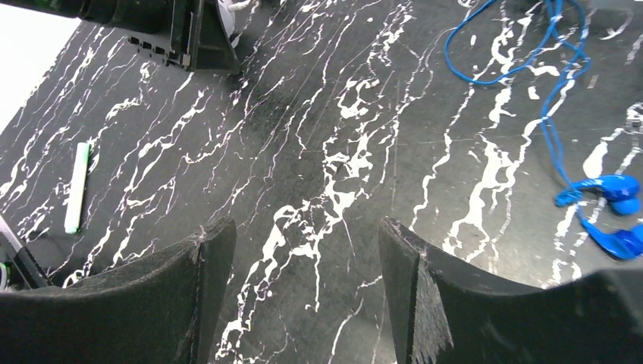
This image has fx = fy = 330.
distance from camera to point (202, 315): 107 millimeters
point (2, 228) distance from lens: 450 millimeters
point (473, 224) camera range: 226 millimeters
distance camera to point (470, 313): 60 millimeters
point (623, 63) depth value: 224 millimeters
